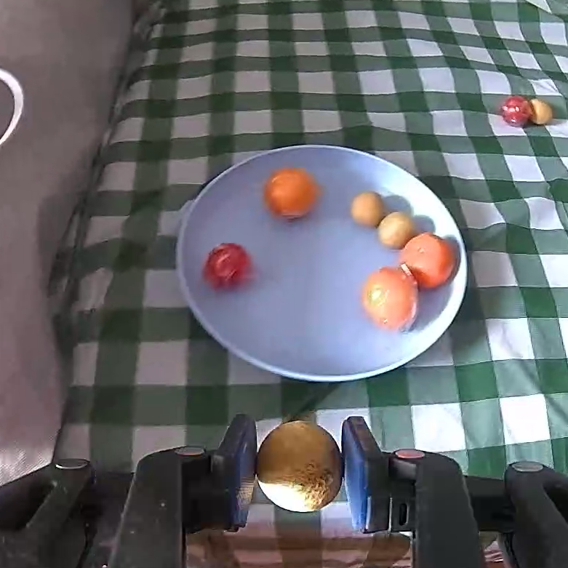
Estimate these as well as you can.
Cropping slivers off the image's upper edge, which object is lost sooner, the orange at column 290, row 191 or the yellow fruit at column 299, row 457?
the orange
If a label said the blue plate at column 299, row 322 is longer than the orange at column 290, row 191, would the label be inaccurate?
no
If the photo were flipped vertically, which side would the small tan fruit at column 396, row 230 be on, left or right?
right
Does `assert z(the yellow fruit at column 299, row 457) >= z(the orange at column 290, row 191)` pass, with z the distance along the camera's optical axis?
no
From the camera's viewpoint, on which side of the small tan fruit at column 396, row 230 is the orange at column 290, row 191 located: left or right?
left
